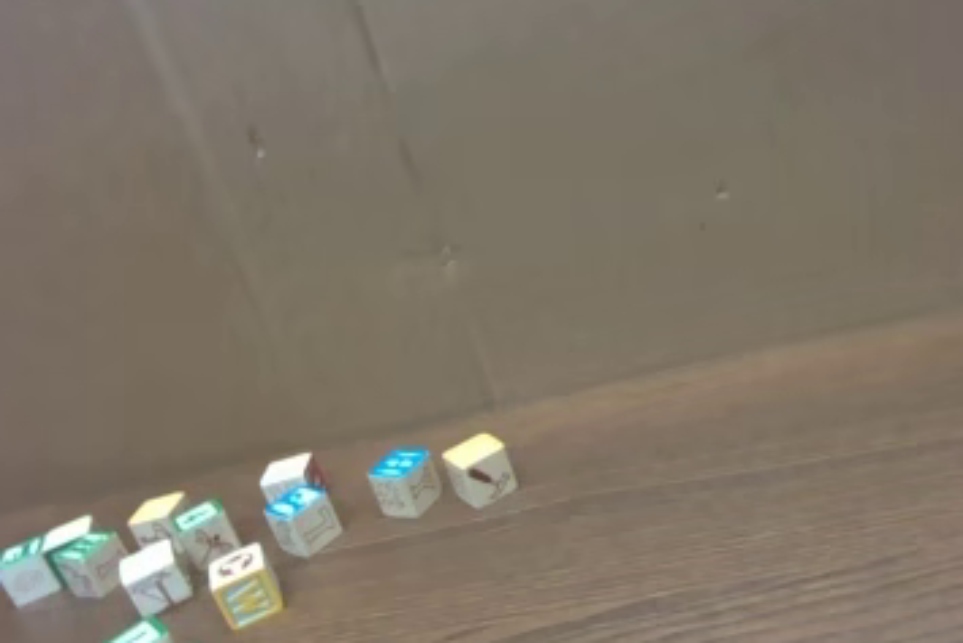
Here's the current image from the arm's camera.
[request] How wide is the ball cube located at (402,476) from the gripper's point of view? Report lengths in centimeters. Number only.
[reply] 3.9
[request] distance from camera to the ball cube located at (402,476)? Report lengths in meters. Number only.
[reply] 0.527
